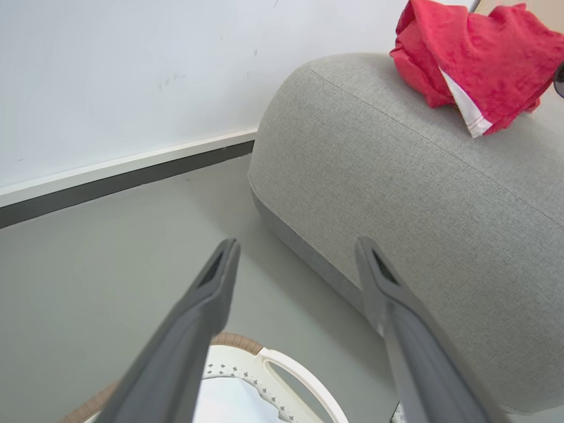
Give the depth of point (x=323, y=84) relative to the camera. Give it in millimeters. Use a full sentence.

The camera sees point (x=323, y=84) at a depth of 384mm.

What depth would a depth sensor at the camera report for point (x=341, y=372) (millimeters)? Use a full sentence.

The distance between the camera and point (x=341, y=372) comes out to 418mm.

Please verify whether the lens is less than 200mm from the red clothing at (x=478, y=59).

no

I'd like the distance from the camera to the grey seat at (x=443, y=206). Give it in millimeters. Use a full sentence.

The grey seat at (x=443, y=206) lies at roughly 306mm from the camera.

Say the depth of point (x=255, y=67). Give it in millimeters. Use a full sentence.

The distance between the lens and point (x=255, y=67) is 633mm.

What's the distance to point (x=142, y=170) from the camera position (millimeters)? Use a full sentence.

The camera sees point (x=142, y=170) at a depth of 572mm.

